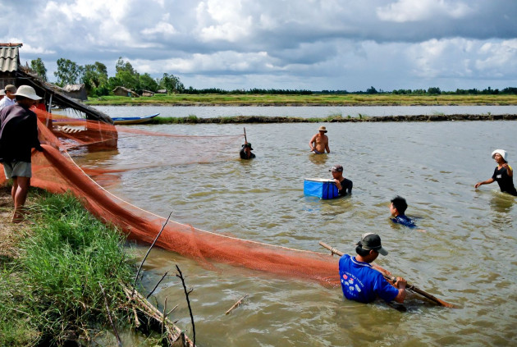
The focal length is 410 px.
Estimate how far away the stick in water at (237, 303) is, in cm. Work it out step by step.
Edges: (225, 314), (247, 294)
Physical size ≈ 32.1 cm
Size in the image = √((247 - 225)² + (314 - 294)²) = 30 px
Depth = focal length × physical size / size in the image = 410 × 32.1 / 30 = 438.7 cm
